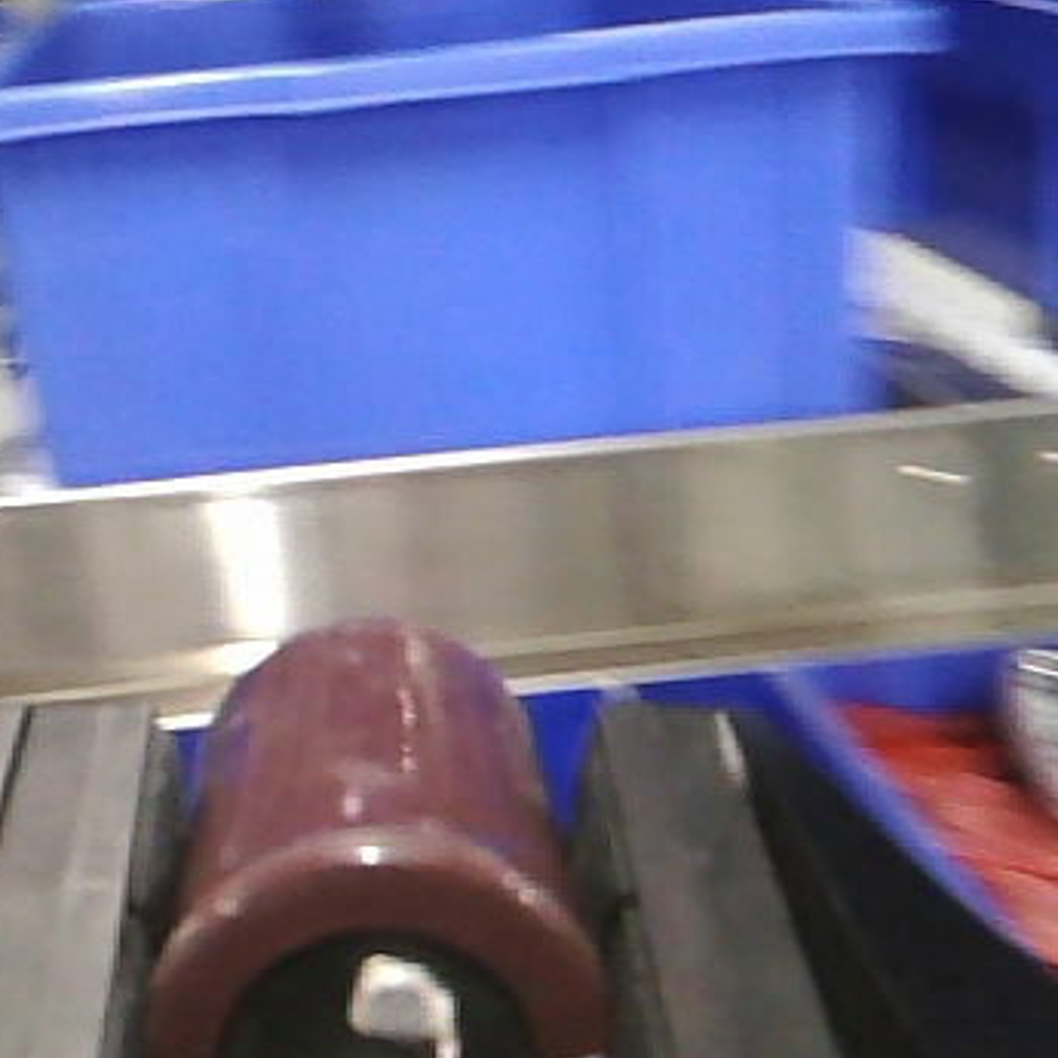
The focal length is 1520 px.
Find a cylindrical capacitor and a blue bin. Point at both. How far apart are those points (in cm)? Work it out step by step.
Cylindrical capacitor: pixel (381, 1007), depth ≈ 9.6 cm
Blue bin: pixel (489, 207), depth ≈ 56.6 cm
Difference across the image ≈ 12.1 cm
Depth difference = 56.6 - 9.6 = 47.0 cm
Total distance = √(difference across the image² + depth difference²) = √(12.1² + 47.0²) = 48.5 cm
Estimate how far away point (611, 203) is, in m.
0.569
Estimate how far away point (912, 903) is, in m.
0.085
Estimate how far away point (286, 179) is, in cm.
55.6
